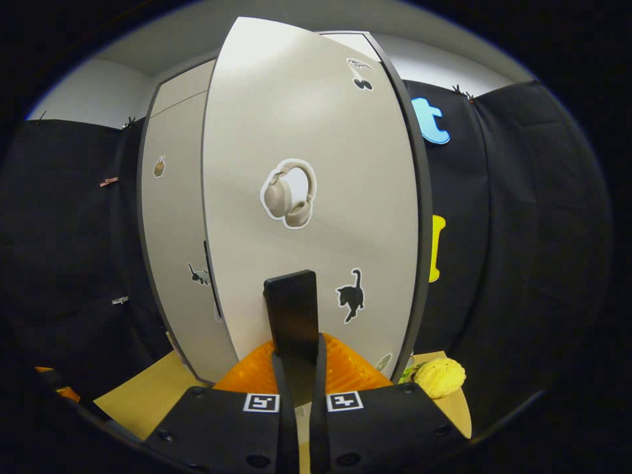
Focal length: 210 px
<question>If I drew a straight line from the black cat sticker at (352, 298) to the headphone sticker at (288, 209), how long would it be in m? Number only.</question>
<answer>0.090</answer>
<question>In the real world, how wide is the headphone sticker at (288, 209) in m? Number only.</question>
<answer>0.035</answer>
<question>Who's closer to the camera, the black cat sticker at (352, 298) or the headphone sticker at (288, 209)?</question>
<answer>headphone sticker</answer>
